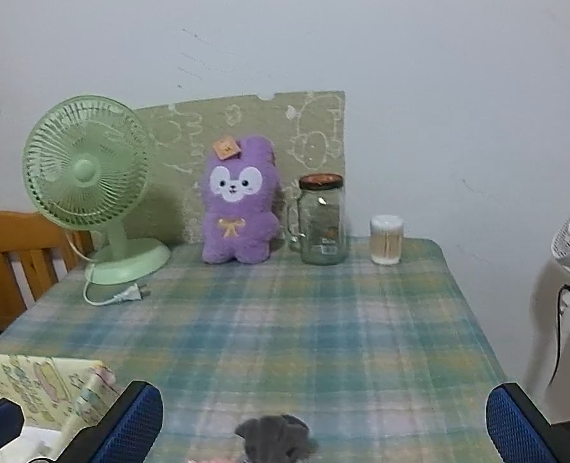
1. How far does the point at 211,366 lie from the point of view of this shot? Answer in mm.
421 millimeters.
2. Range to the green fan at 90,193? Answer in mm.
556 millimeters.
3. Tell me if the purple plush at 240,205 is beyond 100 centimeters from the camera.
No.
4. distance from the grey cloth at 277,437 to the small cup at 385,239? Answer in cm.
42.2 centimeters.
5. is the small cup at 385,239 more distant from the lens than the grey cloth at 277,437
Yes.
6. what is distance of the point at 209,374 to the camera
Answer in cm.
40.8 centimeters.
